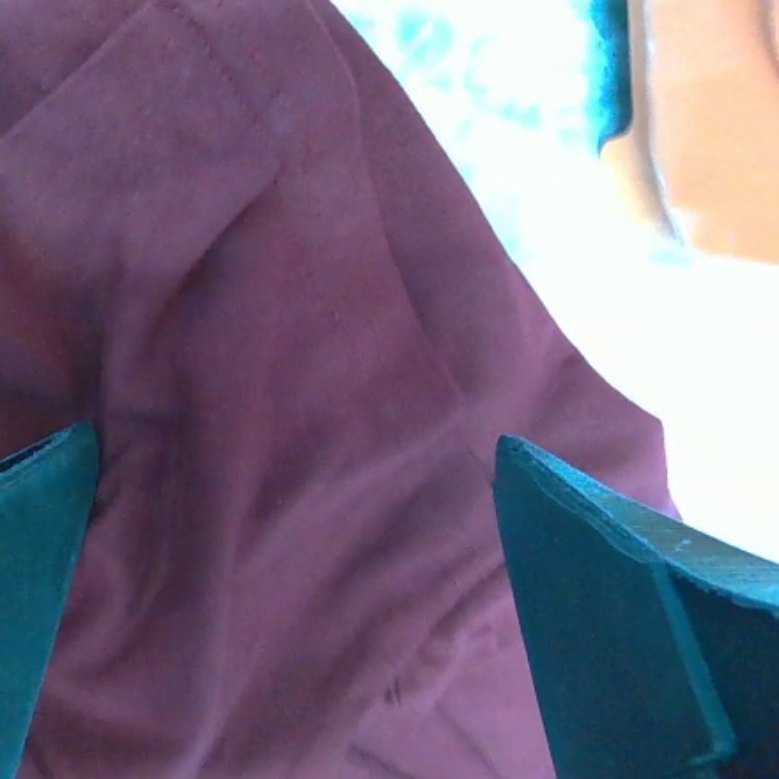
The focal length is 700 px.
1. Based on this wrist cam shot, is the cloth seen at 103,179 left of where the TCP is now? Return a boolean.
True
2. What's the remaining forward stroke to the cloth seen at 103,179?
That'd be 1.3 in.
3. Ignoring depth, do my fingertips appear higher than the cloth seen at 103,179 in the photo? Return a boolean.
False.
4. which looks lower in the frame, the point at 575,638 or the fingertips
The point at 575,638 is lower in the frame.
